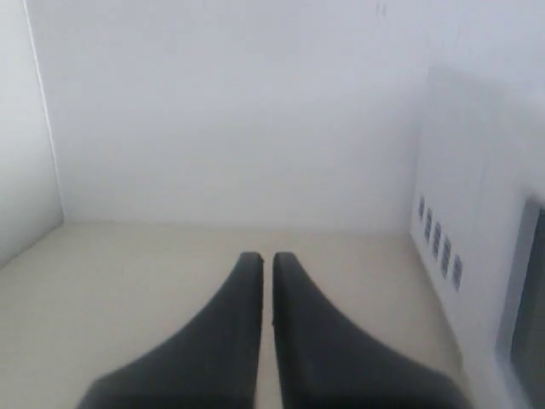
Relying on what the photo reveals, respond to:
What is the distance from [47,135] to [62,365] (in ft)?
1.27

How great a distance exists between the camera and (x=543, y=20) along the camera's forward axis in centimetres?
55.2

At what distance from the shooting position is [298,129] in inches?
24.95

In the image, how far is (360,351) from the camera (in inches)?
2.51

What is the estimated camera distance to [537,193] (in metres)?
0.32

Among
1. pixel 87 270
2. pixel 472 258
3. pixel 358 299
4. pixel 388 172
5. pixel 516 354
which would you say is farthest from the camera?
pixel 388 172

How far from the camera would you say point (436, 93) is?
549 mm

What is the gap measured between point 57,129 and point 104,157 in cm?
8.2

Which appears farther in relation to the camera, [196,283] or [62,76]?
[62,76]

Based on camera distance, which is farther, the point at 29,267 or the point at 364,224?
the point at 364,224

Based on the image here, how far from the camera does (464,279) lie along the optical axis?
422mm

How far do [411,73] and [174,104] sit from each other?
0.35m

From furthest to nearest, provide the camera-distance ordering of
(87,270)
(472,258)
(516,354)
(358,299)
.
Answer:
(87,270), (358,299), (472,258), (516,354)

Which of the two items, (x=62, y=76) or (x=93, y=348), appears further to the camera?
(x=62, y=76)

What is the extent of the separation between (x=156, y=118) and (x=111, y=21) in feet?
0.48

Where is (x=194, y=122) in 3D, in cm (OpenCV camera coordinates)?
(-11.7, -9.7, 64.4)

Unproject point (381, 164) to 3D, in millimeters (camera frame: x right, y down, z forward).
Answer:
(168, -33, 641)

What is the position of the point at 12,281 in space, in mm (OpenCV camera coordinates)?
(-338, 125, 553)

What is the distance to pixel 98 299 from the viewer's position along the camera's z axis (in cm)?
51.8

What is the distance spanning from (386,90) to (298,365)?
589mm

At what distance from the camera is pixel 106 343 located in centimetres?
44.5

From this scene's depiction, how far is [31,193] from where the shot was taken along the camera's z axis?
64.4 centimetres

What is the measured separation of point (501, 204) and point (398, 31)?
319mm
